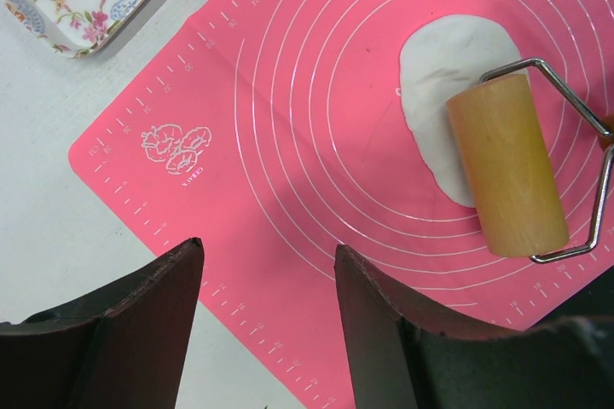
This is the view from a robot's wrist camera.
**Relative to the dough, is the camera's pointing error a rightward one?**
no

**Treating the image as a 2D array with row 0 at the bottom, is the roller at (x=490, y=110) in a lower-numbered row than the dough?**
yes

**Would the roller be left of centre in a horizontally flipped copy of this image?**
yes

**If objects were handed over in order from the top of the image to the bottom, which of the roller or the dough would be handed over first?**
the dough

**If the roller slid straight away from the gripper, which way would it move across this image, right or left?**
right

